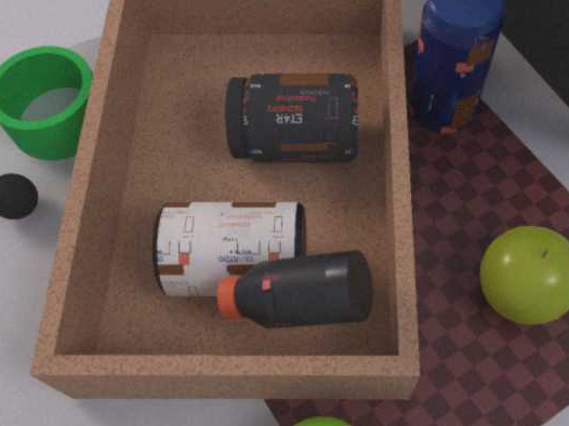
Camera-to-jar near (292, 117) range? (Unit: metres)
~0.52m
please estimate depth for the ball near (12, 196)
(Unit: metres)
~0.55m
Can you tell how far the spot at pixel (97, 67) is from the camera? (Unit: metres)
~0.56m
